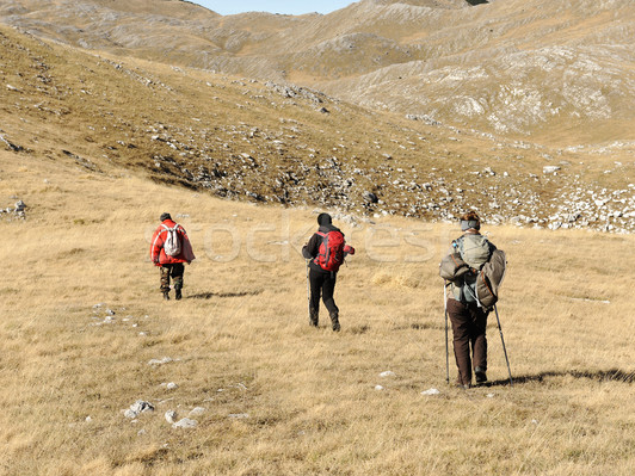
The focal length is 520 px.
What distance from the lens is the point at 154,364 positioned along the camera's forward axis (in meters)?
9.03

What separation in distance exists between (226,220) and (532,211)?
81.8ft

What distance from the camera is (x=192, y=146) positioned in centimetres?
4135

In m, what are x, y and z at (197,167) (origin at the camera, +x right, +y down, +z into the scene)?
(-8.87, -5.21, 38.55)

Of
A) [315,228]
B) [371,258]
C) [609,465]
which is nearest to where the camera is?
[609,465]

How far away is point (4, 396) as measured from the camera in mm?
7057

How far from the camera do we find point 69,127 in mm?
40166

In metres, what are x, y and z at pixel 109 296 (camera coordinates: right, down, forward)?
(-5.96, 1.67, 14.88)

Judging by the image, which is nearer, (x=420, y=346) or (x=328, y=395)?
(x=328, y=395)

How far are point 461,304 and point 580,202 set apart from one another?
125 ft

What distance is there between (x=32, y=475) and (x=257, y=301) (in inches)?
385

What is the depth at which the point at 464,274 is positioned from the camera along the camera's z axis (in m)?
7.82

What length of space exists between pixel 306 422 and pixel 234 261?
14.4 meters

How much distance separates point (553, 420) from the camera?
653 centimetres

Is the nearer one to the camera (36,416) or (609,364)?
(36,416)

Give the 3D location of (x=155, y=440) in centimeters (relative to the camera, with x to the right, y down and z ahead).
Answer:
(-181, 227, 584)

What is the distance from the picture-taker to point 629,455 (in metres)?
5.48

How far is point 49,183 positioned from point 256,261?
15196 millimetres

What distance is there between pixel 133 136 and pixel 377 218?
797 inches

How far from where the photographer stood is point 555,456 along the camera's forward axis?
5.40m

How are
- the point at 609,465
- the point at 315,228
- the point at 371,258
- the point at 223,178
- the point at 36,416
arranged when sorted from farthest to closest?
the point at 223,178 > the point at 315,228 > the point at 371,258 > the point at 36,416 > the point at 609,465

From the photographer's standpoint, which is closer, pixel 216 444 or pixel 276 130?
pixel 216 444

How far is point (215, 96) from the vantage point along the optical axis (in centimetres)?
5574
